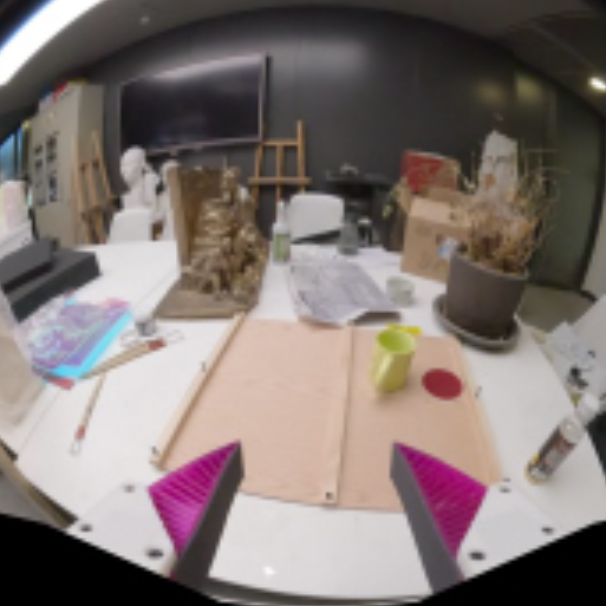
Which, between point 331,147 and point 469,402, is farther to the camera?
point 331,147

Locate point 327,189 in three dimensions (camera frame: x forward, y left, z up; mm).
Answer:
(2598, -206, 1003)

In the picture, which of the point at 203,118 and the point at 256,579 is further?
the point at 203,118

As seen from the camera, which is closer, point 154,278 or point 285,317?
point 285,317

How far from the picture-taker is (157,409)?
1.694 feet

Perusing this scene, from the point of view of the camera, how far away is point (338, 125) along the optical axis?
231.7cm

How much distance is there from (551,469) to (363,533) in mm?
330

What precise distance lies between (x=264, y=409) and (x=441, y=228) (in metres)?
0.808

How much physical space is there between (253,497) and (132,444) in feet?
0.782

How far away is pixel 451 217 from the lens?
0.925 meters

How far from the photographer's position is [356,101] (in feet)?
7.181

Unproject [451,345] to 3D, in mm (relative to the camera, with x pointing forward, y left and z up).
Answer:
(692, -363, -99)

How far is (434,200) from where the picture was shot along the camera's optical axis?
43.01 inches

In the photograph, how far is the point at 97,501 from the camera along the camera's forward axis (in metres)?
0.326

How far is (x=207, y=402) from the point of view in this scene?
537mm

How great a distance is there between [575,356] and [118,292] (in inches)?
78.67

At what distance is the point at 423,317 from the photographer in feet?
2.695

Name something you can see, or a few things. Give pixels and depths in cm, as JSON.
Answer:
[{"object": "small yellow-green cup", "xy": [395, 356], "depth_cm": 52.1}, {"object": "white table", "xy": [136, 462], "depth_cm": 40.8}, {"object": "tan board", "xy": [271, 398], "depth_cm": 55.1}, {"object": "wooden model", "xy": [225, 249], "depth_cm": 80.3}, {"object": "dry plant", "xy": [501, 232], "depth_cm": 67.1}]
